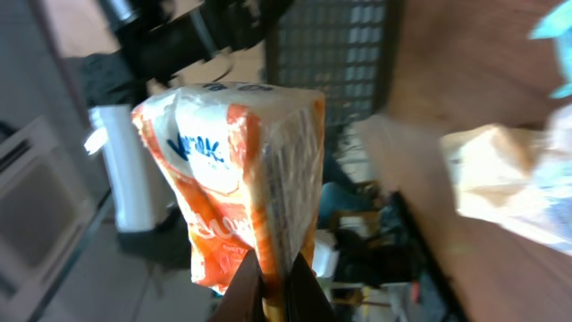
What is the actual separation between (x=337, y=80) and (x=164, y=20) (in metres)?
0.348

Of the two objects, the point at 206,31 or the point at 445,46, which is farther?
the point at 445,46

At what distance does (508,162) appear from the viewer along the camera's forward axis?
10.24 inches

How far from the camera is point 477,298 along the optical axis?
358 millimetres

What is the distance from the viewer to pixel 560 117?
0.200 m

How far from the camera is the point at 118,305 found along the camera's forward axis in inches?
102.56

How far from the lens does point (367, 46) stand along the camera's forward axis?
56.7 centimetres

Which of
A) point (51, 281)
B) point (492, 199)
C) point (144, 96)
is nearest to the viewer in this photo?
point (492, 199)

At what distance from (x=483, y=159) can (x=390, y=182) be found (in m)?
0.349

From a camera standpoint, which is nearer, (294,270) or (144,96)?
(294,270)

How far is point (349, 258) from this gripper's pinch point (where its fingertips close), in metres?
0.391

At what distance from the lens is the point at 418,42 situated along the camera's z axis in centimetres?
49.4

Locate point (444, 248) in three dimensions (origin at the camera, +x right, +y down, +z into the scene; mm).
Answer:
(239, 131, 427)

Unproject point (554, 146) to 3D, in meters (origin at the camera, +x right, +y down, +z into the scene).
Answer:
(0.188, -0.009, 0.199)

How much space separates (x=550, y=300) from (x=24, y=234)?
188.4 centimetres

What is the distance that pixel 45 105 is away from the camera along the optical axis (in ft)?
8.566

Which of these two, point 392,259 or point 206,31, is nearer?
point 206,31

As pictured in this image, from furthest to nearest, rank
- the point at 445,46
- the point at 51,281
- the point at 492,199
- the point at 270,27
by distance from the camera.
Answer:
the point at 51,281, the point at 445,46, the point at 270,27, the point at 492,199

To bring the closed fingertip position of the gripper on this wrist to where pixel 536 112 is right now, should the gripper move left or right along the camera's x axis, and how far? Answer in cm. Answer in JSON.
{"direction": "right", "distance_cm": 24.4}

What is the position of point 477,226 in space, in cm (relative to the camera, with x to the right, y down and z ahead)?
(24.2, 8.3, 35.9)

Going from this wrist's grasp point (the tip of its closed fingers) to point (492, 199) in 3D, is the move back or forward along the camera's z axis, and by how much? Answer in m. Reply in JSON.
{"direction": "forward", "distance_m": 0.168}

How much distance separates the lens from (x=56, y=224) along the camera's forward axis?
1.603 m

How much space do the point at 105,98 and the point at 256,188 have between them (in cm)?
35.9

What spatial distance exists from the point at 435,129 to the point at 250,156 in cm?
45.1

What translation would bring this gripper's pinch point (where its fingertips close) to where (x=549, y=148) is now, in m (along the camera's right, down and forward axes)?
(0.189, -0.043, 0.109)

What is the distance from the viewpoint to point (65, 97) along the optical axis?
2.641 metres

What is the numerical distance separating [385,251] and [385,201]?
0.611ft
